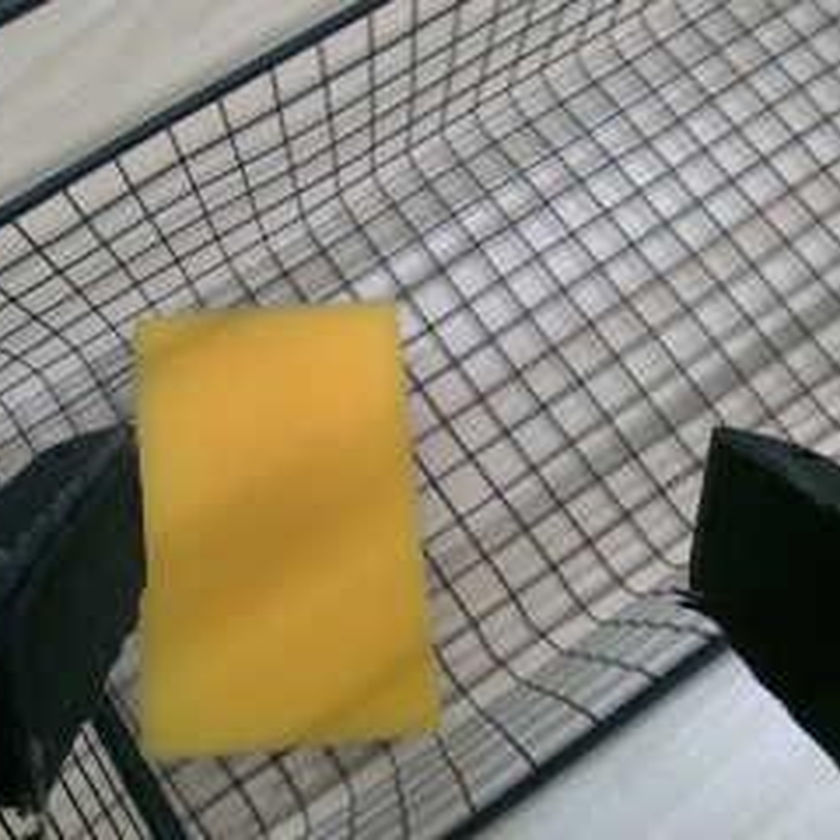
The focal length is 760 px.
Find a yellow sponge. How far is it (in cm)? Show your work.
Location: (288, 656)
Endpoints: (260, 313), (293, 743)
Size in pixels = √((293 - 260)² + (743 - 313)²) = 431 px
Real size ≈ 10.4 cm
Distance from the camera = focal length × real size / size in pixels = 760 × 10.4 / 431 = 18.3 cm
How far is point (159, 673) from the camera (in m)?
0.175
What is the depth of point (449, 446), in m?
0.220
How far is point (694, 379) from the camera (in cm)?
22.3
